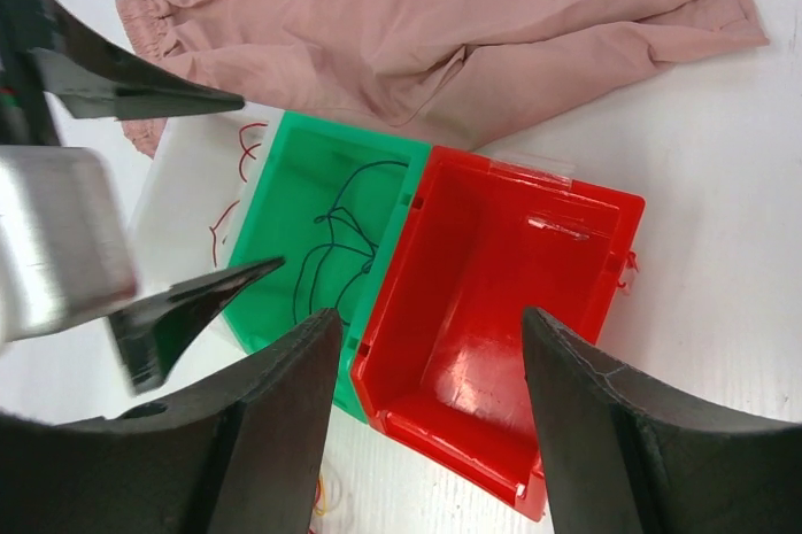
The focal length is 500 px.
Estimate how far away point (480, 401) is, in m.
0.33
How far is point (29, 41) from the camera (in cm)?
15.0
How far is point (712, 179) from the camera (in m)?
0.29
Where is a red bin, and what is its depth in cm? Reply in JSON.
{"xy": [518, 234], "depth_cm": 33.4}
